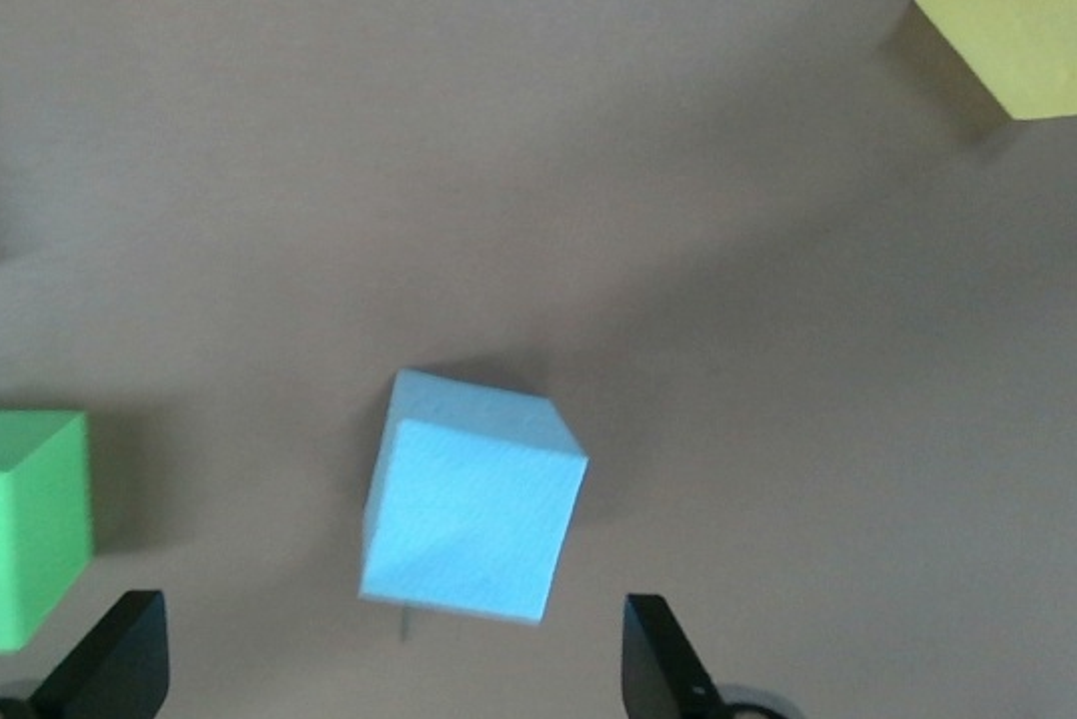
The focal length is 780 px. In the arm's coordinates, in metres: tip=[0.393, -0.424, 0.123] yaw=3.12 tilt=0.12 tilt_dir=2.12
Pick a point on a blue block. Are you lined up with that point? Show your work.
Blue block: at (479, 475)
Going straight down, the gripper lands at: (392, 505)
Error right in the image ≈ 0.026 m
Error up in the image ≈ 0.009 m
Image right, in the arm's axes = (cos(yaw), sin(yaw)) = (cos(3.12), sin(3.12)) = (-1.000, 0.022)
Image up, in the arm's axes = (-sin(yaw), cos(yaw)) = (-0.022, -1.000)
Move = error right × image right + error up × image up = 0.026 × (-1.000, 0.022) + 0.009 × (-0.022, -1.000) = (-0.026, -0.008) m
Target = tip + move = (0.393, -0.424) + (-0.026, -0.008) = (0.367, -0.432) m
Length of the move = √((-0.026)² + (-0.008)²) = 0.027 m
Lined up (within 0.02 m)? 0.027 ≥ 0.02, so no
